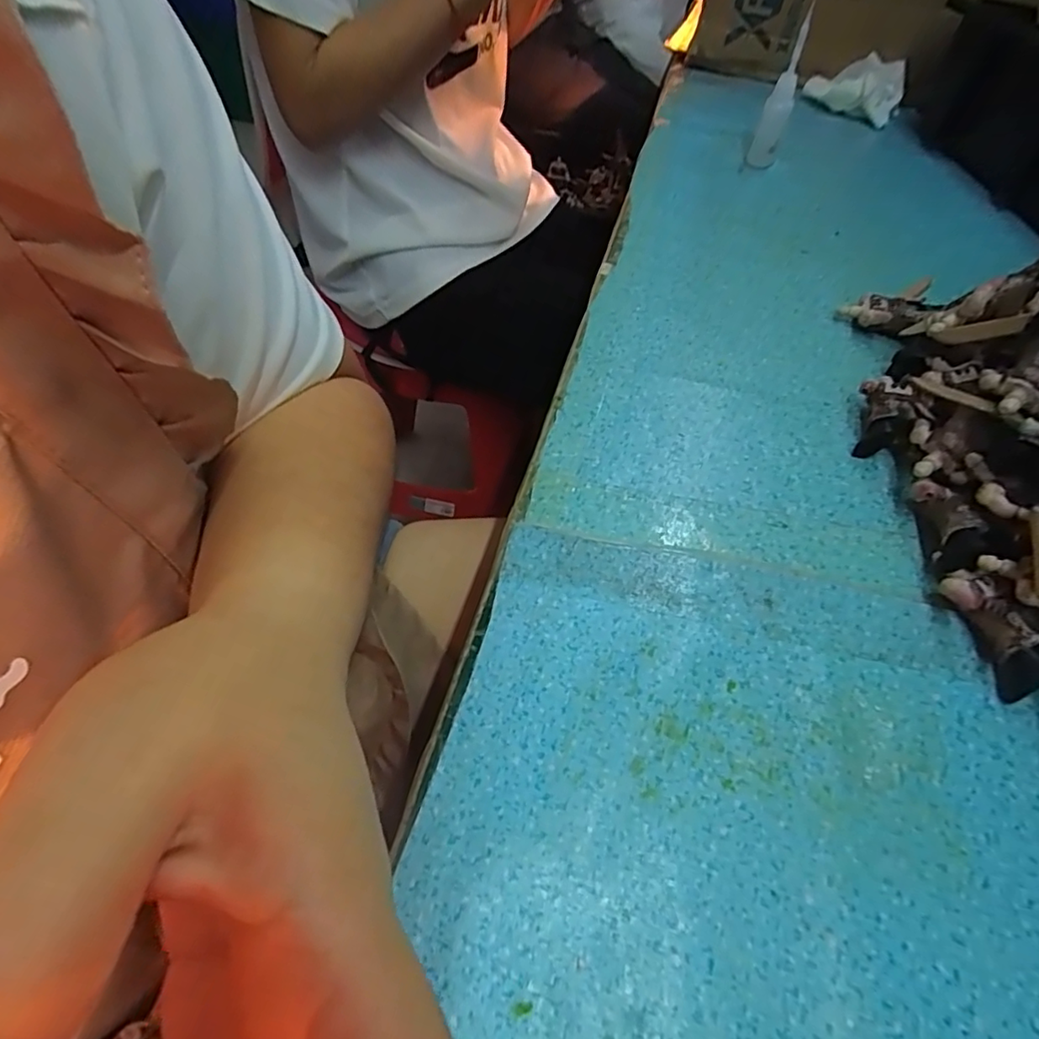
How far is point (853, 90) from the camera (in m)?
0.593
